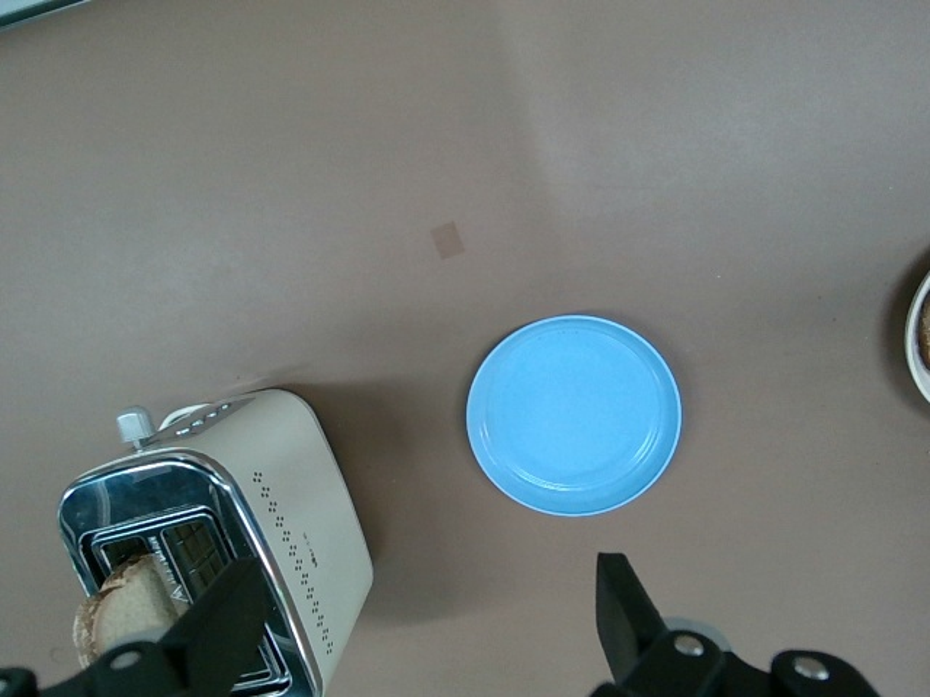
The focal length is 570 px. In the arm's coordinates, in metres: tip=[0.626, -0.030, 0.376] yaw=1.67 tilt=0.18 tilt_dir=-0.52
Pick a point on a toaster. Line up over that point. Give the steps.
Toaster: pixel (289, 494)
Going straight down, the gripper lands at: (501, 325)
Offset right in the image ~ -0.169 m
Offset up in the image ~ -0.118 m
Image right, in the arm's axes = (cos(yaw), sin(yaw)) = (cos(1.67), sin(1.67)) = (-0.099, 0.995)
Image up, in the arm's axes = (-sin(yaw), cos(yaw)) = (-0.995, -0.099)
Move = offset right * image right + offset up * image up = -0.169 * (-0.099, 0.995) + (-0.118) * (-0.995, -0.099) = (0.134, -0.156) m
Goal = tip + move = (0.626, -0.030) + (0.134, -0.156) = (0.760, -0.186) m
Distance to move = sqrt(0.134**2 + (-0.156)**2) = 0.206 m
Lined up before moving (within 0.02 m)? 0.206 >= 0.02, so no
